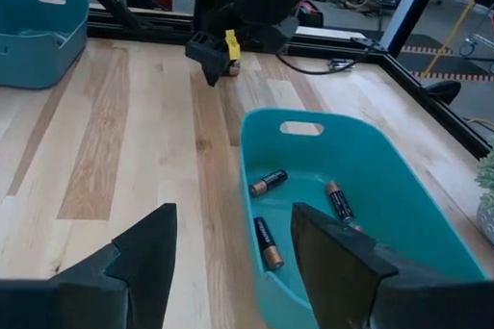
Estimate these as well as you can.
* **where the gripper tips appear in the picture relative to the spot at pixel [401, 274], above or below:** Above
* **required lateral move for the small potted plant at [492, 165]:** Right
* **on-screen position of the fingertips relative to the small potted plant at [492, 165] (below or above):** Below
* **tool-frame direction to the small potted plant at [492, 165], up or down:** Down
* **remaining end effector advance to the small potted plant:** 19 cm
